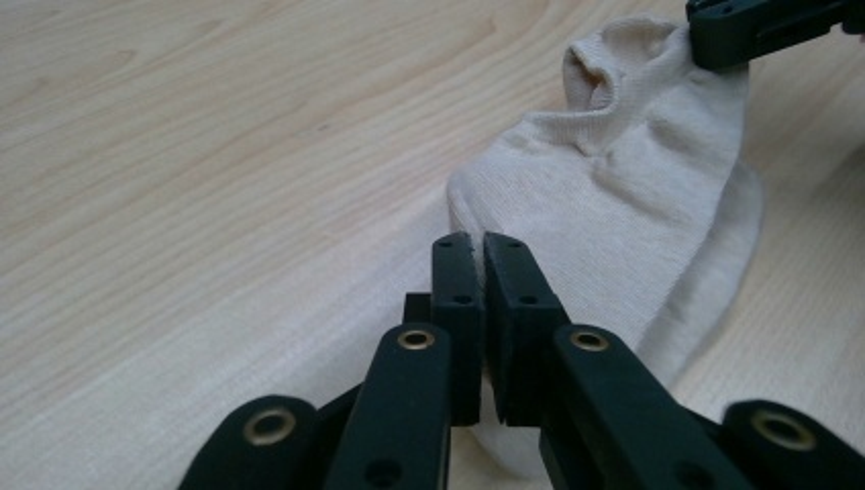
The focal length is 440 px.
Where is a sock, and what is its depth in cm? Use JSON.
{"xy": [611, 182], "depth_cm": 16.5}
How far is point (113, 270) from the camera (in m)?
0.167
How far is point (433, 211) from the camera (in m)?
0.190
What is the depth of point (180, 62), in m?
0.237
